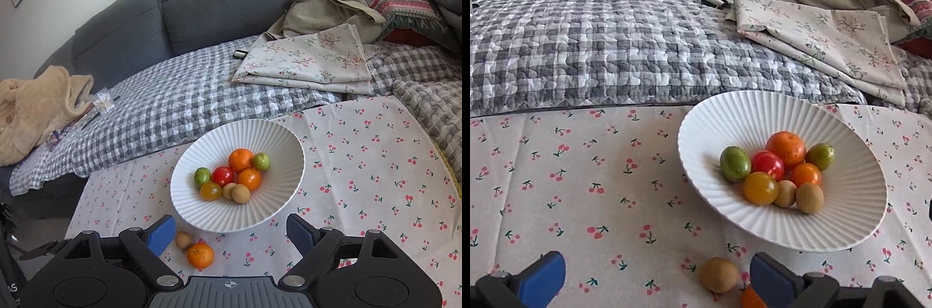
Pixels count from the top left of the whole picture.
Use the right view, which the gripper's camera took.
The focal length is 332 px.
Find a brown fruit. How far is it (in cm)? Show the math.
Location: (720, 274)
Opposite edges: (704, 288), (735, 264)
Size in pixels = sqrt((735 - 704)**2 + (288 - 264)**2) = 39 px
Physical size ~ 2.8 cm
Distance from the camera = focal length * physical size / size in pixels = 332 * 2.8 / 39 = 23.8 cm
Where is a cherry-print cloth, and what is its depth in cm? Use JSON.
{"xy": [573, 200], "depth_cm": 29.7}
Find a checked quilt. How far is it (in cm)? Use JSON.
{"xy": [573, 57], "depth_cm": 38.4}
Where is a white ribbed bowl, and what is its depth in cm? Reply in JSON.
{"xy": [751, 115], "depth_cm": 35.9}
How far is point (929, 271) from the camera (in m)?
0.25
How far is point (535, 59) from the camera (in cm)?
37.8
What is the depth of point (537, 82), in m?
0.37
